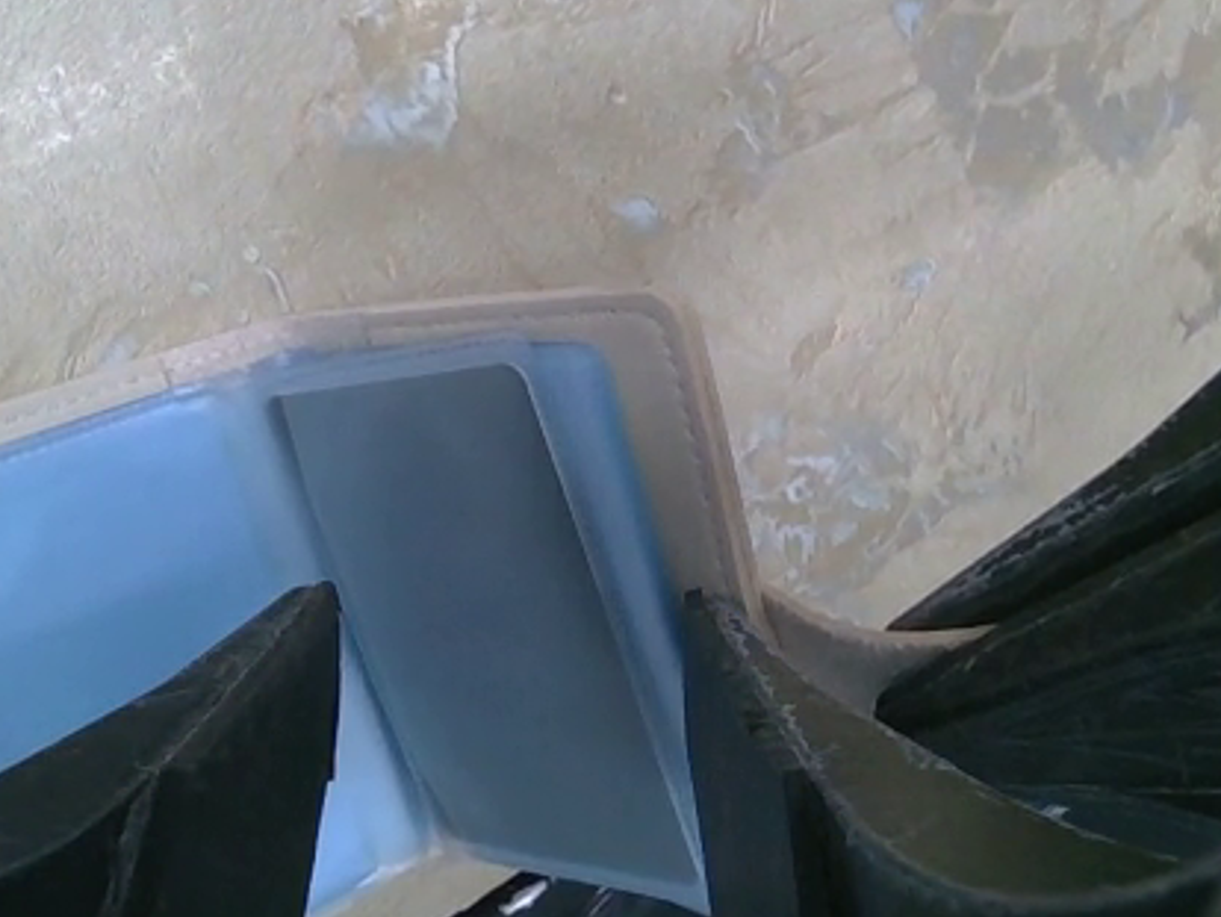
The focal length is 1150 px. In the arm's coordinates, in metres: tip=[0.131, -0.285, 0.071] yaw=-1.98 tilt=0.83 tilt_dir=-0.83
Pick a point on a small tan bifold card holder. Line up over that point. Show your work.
Small tan bifold card holder: at (502, 473)
Spot straight below the gripper: (441, 572)
Error right in the image ≈ 0.005 m
Error up in the image ≈ 0.016 m
Image right, in the arm's axes = (cos(yaw), sin(yaw)) = (cos(-1.98), sin(-1.98)) = (-0.398, -0.917)
Image up, in the arm's axes = (-sin(yaw), cos(yaw)) = (0.917, -0.398)
Move = error right × image right + error up × image up = 0.005 × (-0.398, -0.917) + 0.016 × (0.917, -0.398) = (0.013, -0.011) m
Goal = tip + move = (0.131, -0.285) + (0.013, -0.011) = (0.144, -0.296) m
Length of the move = √(0.013² + (-0.011)²) = 0.017 m
Lined up before moving (within 0.02 m)? 0.017 < 0.02, so yes
